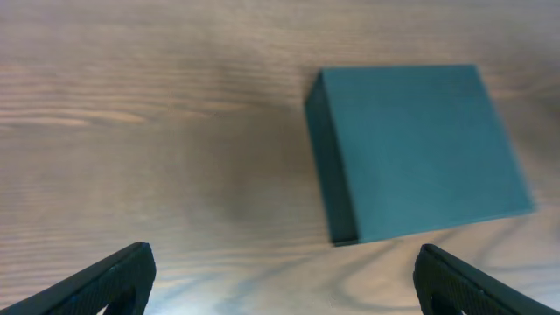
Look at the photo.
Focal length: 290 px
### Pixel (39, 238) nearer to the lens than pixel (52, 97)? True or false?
True.

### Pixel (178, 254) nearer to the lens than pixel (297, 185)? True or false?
True.

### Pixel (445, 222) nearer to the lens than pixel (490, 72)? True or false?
True.

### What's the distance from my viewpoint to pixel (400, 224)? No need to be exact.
That's 259 mm.

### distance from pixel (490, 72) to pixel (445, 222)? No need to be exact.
Straight line: 338 mm.

